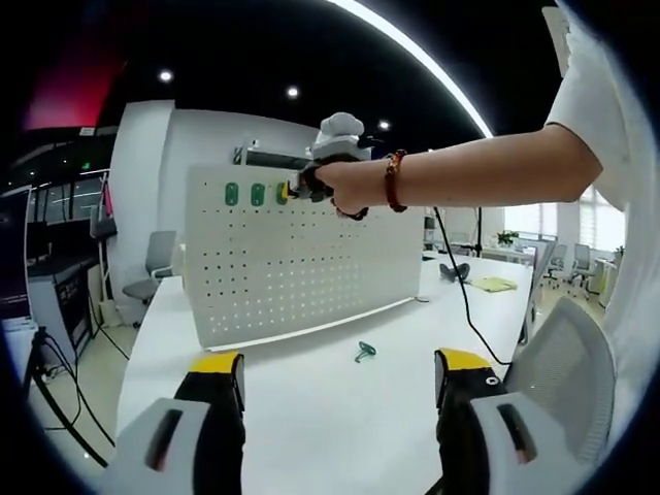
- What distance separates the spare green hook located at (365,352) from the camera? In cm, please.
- approx. 41.3 cm
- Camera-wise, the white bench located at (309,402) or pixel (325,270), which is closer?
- the white bench located at (309,402)
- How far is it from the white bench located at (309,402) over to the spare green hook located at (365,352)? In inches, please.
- approx. 6.9 in
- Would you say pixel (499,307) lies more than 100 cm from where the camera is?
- no
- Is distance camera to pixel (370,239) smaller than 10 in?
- no
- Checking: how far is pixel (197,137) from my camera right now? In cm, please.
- approx. 207.9 cm
